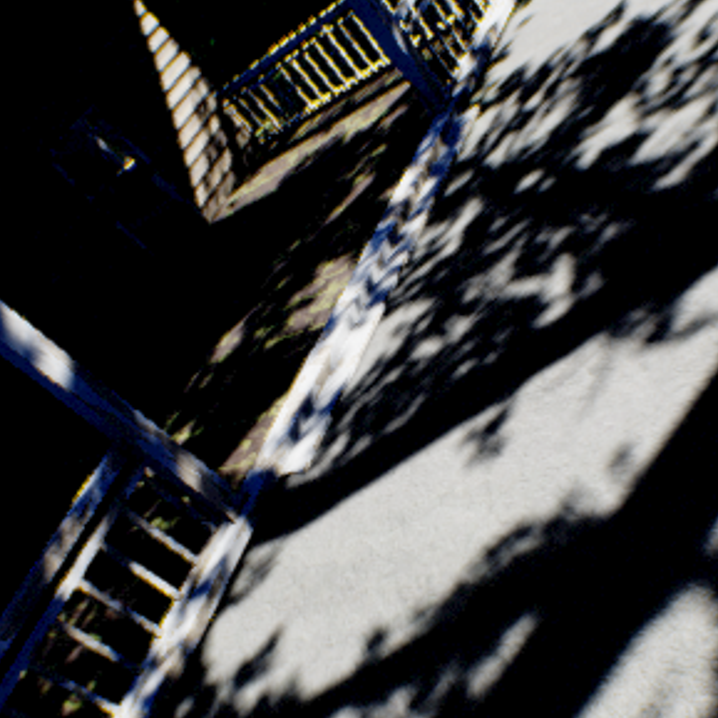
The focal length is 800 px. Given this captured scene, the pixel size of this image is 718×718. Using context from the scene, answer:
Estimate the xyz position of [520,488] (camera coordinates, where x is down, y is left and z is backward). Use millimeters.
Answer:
(703, -866, -4208)

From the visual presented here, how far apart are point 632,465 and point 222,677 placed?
9.10ft

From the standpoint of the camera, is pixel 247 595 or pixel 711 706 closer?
pixel 711 706

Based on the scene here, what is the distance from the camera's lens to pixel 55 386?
16.2 ft

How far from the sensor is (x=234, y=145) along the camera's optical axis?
42.6 feet

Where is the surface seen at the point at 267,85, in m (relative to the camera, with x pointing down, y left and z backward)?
(-5.87, 1.99, -17.68)

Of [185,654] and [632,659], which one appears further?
[185,654]

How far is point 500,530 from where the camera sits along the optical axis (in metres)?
4.09

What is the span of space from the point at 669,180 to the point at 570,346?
4.68ft

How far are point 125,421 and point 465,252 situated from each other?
2.98 m

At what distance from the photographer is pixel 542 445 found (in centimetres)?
432

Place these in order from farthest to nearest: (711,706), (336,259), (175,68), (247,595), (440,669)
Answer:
(175,68), (336,259), (247,595), (440,669), (711,706)

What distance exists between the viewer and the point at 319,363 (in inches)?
251

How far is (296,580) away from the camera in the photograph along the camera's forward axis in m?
4.95

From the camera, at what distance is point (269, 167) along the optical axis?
12141 mm

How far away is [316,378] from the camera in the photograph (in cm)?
623

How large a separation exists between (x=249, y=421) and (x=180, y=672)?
2.30 meters

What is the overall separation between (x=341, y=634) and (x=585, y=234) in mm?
3101

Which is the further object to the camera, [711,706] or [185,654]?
[185,654]

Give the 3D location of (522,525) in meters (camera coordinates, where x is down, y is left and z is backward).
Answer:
(0.86, -0.84, -4.02)

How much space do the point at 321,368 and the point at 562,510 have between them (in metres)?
2.80

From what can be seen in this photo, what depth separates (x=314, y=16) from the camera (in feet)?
55.8

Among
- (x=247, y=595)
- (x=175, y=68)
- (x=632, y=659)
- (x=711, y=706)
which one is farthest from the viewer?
(x=175, y=68)
